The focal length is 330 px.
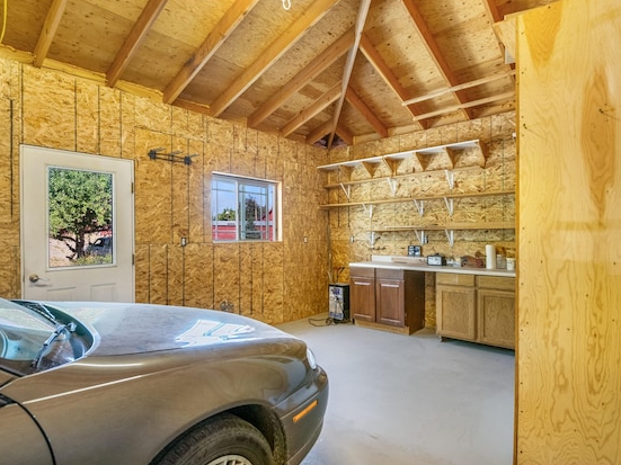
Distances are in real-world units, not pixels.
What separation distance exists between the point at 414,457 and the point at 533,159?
1.77 meters

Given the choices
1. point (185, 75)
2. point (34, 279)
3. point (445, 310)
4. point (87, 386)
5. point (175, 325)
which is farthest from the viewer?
point (445, 310)

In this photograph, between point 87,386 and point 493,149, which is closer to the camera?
point 87,386

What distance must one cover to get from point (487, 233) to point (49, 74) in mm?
5212

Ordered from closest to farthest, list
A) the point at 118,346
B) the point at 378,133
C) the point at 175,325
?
the point at 118,346, the point at 175,325, the point at 378,133

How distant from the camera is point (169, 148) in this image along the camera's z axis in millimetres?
3808

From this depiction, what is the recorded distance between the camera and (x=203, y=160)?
4140 mm

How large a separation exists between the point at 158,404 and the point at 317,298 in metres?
4.84

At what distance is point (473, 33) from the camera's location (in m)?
3.57

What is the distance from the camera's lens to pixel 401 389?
2866mm

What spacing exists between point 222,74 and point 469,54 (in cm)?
280

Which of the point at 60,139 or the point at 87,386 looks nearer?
the point at 87,386

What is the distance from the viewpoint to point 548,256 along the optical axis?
5.38 ft

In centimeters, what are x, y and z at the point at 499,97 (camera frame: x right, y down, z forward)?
(220, -158, 401)

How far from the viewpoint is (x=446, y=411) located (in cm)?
251

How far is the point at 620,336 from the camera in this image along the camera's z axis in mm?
1478

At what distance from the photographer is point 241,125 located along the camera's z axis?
15.1ft

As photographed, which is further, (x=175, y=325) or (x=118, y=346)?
(x=175, y=325)

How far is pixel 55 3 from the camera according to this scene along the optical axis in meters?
2.47

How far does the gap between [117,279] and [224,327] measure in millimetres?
2429

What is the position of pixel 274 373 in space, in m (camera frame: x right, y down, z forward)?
(-0.15, 0.56, 1.31)

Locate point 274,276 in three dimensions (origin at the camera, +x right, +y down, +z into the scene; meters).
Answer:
(-0.56, 0.67, 4.98)

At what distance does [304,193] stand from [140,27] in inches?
128
